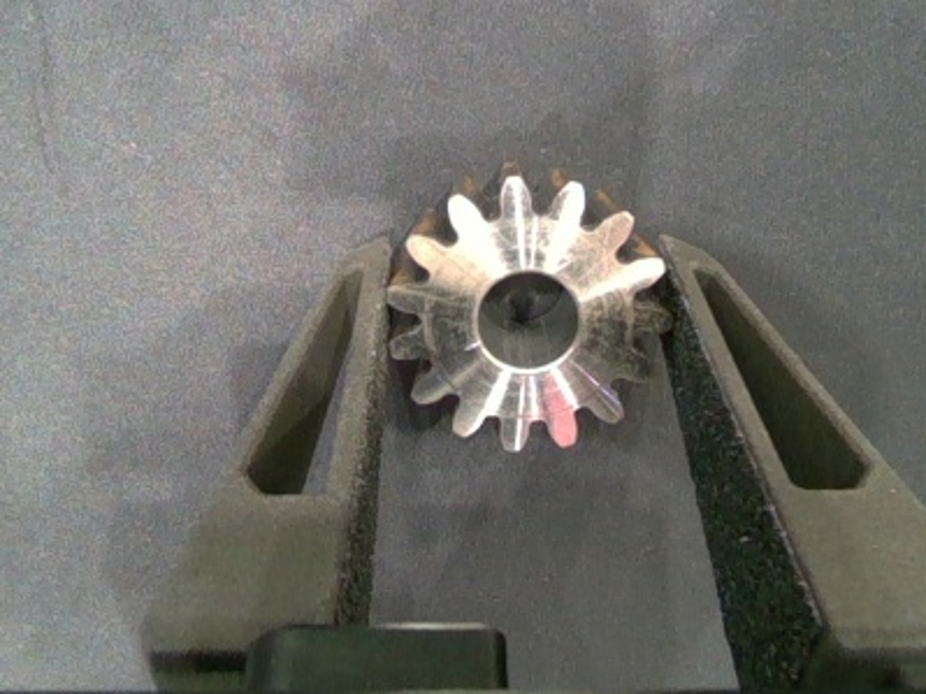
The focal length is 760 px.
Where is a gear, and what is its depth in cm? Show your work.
Position in the image: (521, 298)
Opposite edges: (502, 442), (535, 210)
Size in pixels = √((535 − 502)² + (442 − 210)²) = 234 px
Real size ≈ 3.8 cm
Distance from the camera = focal length × real size ÷ size in pixels = 760 × 3.8 ÷ 234 = 12.3 cm
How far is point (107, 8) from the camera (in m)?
0.13
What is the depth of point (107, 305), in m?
0.14
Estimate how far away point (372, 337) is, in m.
0.10
